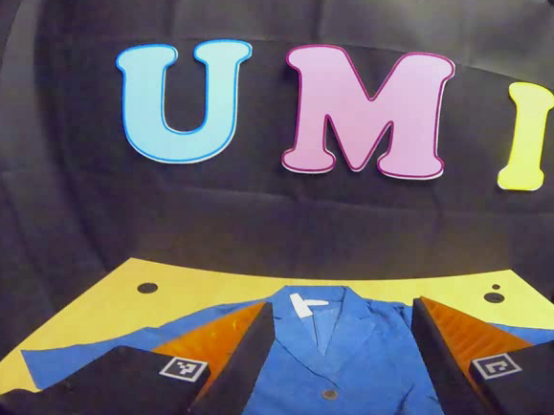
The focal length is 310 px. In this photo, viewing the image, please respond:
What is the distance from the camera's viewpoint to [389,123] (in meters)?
0.584

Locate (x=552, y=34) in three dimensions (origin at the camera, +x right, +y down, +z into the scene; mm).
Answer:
(691, -495, 413)

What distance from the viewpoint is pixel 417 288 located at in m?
0.663

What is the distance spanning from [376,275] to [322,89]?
55.1cm

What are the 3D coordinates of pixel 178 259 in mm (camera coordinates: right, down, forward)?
(-280, 169, 819)

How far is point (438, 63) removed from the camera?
510 millimetres

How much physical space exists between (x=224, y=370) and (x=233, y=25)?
0.677m

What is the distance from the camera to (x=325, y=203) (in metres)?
0.679

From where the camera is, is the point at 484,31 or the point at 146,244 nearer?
the point at 484,31

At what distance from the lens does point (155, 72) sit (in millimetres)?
595

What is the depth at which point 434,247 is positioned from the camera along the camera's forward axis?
2.334ft

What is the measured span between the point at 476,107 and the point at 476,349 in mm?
670

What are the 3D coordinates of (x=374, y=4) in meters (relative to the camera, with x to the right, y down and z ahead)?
(0.187, -0.489, 0.487)

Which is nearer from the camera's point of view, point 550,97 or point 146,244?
point 550,97

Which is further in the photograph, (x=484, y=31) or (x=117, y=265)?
(x=117, y=265)

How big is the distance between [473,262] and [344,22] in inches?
31.01

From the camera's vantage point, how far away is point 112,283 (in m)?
0.668

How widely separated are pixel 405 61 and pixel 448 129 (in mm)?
197

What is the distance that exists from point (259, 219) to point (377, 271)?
342 millimetres

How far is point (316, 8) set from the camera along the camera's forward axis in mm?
510

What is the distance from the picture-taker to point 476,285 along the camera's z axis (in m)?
0.634
